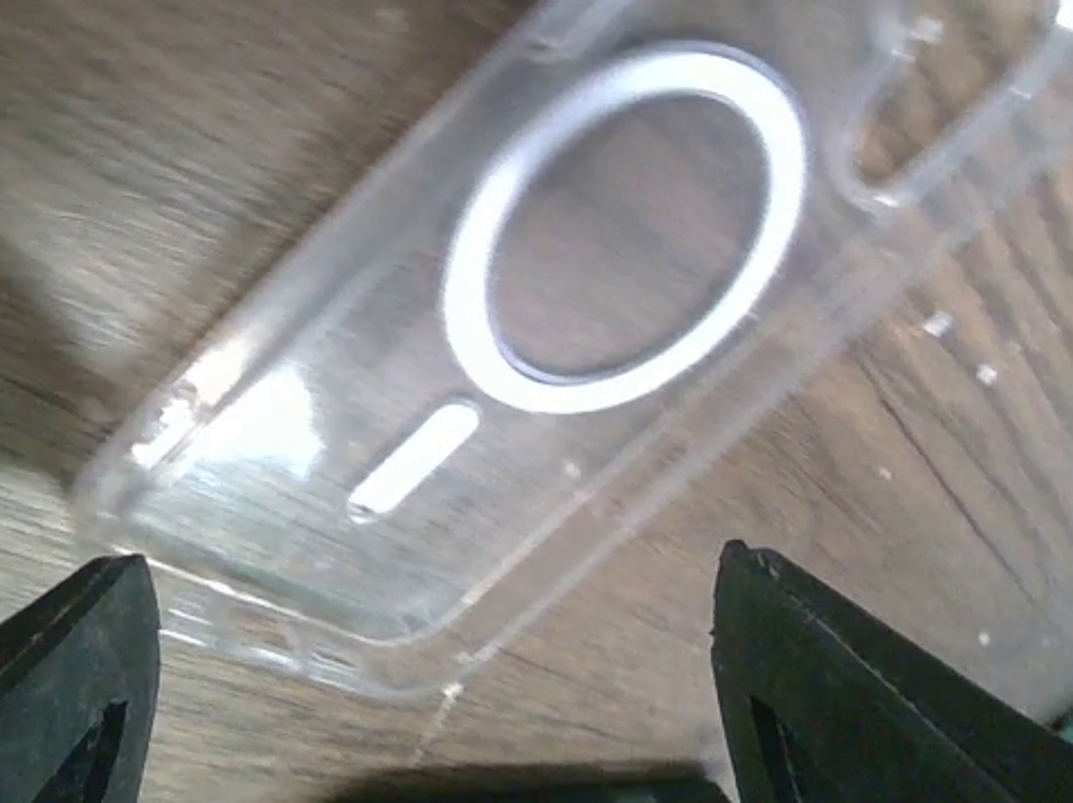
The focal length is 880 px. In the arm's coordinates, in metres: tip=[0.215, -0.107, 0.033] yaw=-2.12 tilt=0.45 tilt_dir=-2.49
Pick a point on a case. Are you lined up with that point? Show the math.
Case: pixel (858, 21)
Where the gripper would land: (343, 431)
Offset right in the image ≈ 0.076 m
Offset up in the image ≈ 0.045 m
Image right, in the arm's axes = (cos(yaw), sin(yaw)) = (cos(-2.12), sin(-2.12)) = (-0.522, -0.853)
Image up, in the arm's axes = (-sin(yaw), cos(yaw)) = (0.853, -0.522)
Move = offset right × image right + offset up × image up = 0.076 × (-0.522, -0.853) + 0.045 × (0.853, -0.522) = (-0.001, -0.088) m
New position = tip + move = (0.215, -0.107) + (-0.001, -0.088) = (0.214, -0.195) m
Distance to move = √((-0.001)² + (-0.088)²) = 0.088 m
Lined up (within 0.02 m)? 0.088 ≥ 0.02, so no
